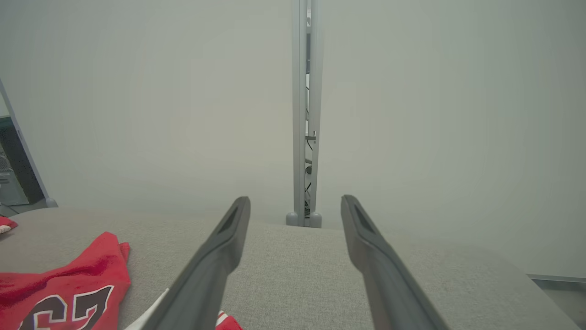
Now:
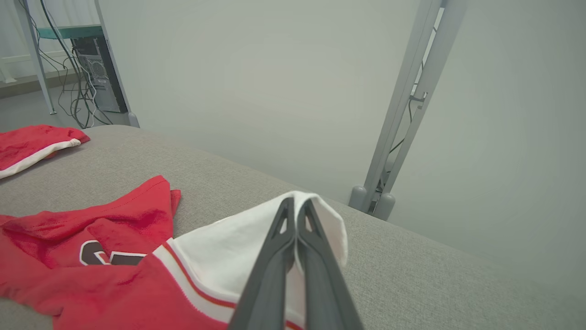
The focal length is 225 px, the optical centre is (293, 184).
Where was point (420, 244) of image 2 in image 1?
[333, 232]
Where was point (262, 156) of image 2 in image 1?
[199, 209]
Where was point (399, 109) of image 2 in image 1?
[301, 145]
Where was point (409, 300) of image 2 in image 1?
[328, 266]
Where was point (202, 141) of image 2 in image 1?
[134, 209]
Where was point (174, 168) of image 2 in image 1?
[116, 229]
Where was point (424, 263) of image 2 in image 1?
[336, 242]
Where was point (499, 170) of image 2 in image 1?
[379, 172]
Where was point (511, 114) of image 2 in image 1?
[372, 133]
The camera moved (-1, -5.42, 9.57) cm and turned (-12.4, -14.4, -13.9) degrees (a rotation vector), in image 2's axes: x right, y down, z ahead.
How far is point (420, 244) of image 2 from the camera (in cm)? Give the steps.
In image 1: (333, 232)
Lens distortion: small
Corrected for the turn = (333, 232) rotated by (12.4, 14.4, 13.9) degrees = (385, 200)
Shift in y = 200 - 244 = -44 px
Pixels from centre = 200 - 184 = 16 px
Depth = (focal length · move down - pixels from centre · move ahead) / shift = (225 · (-5.42) - 16 · 9.57) / (-44) = (-1219.5 - 153.12) / (-44) = -1372.62 / (-44) = 31.2 cm
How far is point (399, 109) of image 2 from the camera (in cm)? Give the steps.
In image 1: (301, 145)
Lens distortion: small
Corrected for the turn = (301, 145) rotated by (12.4, 14.4, 13.9) degrees = (378, 100)
Shift in x = 378 - 399 = -21 px
Pixels from centre = 378 - 293 = 85 px
Depth = (focal length · move right - pixels from centre · move ahead) / shift = (225 · (-1) - 85 · 9.57) / (-21) = (-225 - 813.45) / (-21) = -1038.45 / (-21) = 49.5 cm
